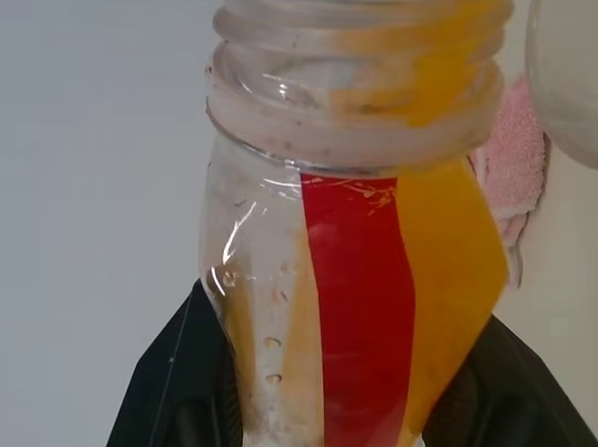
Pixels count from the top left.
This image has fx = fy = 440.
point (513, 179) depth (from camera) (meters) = 0.316
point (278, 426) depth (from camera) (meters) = 0.071
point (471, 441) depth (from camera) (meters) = 0.066
